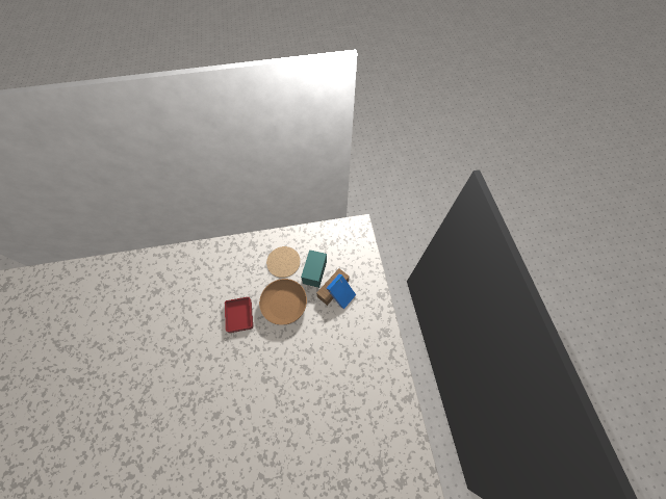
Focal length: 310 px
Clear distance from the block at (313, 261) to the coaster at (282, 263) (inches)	1.0 inches
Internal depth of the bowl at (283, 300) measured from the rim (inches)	1.1 inches
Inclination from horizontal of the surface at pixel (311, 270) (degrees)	0 deg
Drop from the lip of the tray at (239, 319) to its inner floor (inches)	0.7 inches
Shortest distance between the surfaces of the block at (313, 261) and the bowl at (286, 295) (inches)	0.5 inches
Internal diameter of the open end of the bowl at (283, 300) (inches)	5.0 inches
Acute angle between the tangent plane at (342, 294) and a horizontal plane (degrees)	51 deg
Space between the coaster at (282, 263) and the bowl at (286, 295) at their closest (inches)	1.1 inches
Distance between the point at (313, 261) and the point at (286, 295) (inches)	5.0 inches
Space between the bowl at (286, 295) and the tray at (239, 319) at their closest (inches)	1.2 inches
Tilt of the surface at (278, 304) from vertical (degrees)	90 deg
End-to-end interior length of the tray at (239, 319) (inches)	3.3 inches
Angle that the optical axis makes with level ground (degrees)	64 deg
